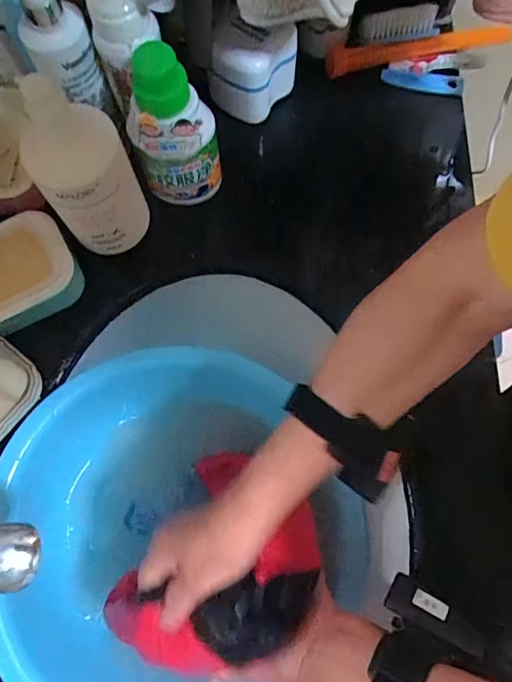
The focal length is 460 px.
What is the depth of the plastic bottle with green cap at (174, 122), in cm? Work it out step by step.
Edge pixels: (138, 45), (201, 202)
Actual size ≈ 15.0 cm
Size in the image = √((201 - 138)² + (202 - 45)²) = 169 px
Distance from the camera = focal length · actual size / size in the image = 460 · 15.0 / 169 = 40.8 cm
